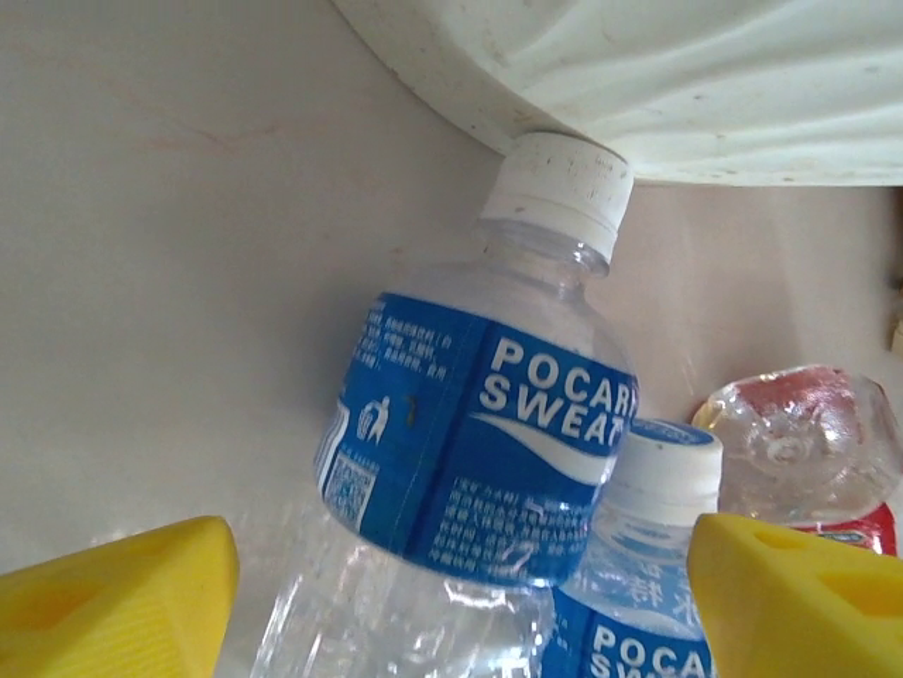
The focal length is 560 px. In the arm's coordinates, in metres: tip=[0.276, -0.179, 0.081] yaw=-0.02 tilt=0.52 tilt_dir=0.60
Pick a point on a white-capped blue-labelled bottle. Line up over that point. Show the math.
White-capped blue-labelled bottle: pixel (480, 424)
Going straight down, the gripper lands at: (451, 533)
Offset right in the image ≈ 0.006 m
Offset up in the image ≈ 0.018 m
Image right, in the arm's axes = (cos(yaw), sin(yaw)) = (cos(-0.02), sin(-0.02)) = (1.000, -0.020)
Image up, in the arm's axes = (-sin(yaw), cos(yaw)) = (0.020, 1.000)
Move = offset right * image right + offset up * image up = 0.006 * (1.000, -0.020) + 0.018 * (0.020, 1.000) = (0.006, 0.018) m
Goal = tip + move = (0.276, -0.179) + (0.006, 0.018) = (0.282, -0.161) m
Length of the move = sqrt(0.006^2 + 0.018^2) = 0.019 m
Lined up before moving (within 0.02 m)? 0.019 < 0.02, so yes
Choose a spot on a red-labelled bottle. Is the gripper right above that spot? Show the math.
Red-labelled bottle: pixel (804, 438)
Going straight down, the gripper lands at: (451, 533)
Offset right in the image ≈ 0.125 m
Offset up in the image ≈ -0.008 m (as if seen from straight overhead; perspective puts the point's pixel above the landing spot)
Image right, in the arm's axes = (cos(yaw), sin(yaw)) = (cos(-0.02), sin(-0.02)) = (1.000, -0.020)
Image up, in the arm's axes = (-sin(yaw), cos(yaw)) = (0.020, 1.000)
Move = offset right * image right + offset up * image up = 0.125 * (1.000, -0.020) + (-0.008) * (0.020, 1.000) = (0.125, -0.011) m
Goal = tip + move = (0.276, -0.179) + (0.125, -0.011) = (0.401, -0.190) m
Length of the move = sqrt(0.125^2 + (-0.011)^2) = 0.125 m
Lined up (within 0.02 m)? 0.125 >= 0.02, so no
